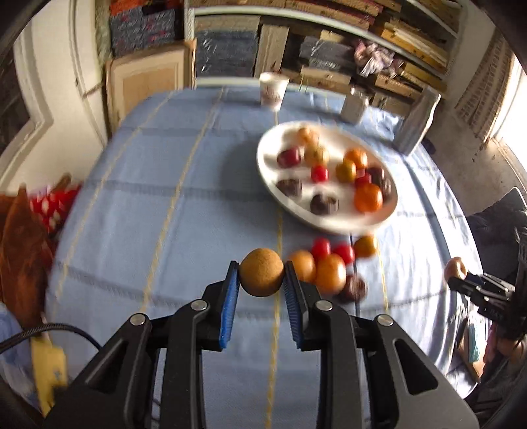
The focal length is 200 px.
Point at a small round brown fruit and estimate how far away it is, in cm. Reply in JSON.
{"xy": [262, 267], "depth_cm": 10.6}
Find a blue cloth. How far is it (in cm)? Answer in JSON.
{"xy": [174, 200], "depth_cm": 28.3}
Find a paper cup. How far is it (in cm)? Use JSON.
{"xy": [273, 84], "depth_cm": 40.0}
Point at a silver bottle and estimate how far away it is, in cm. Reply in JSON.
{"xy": [418, 121], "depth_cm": 35.3}
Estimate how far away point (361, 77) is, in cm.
101.4
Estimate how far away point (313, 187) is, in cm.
31.2
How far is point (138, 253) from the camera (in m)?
0.231
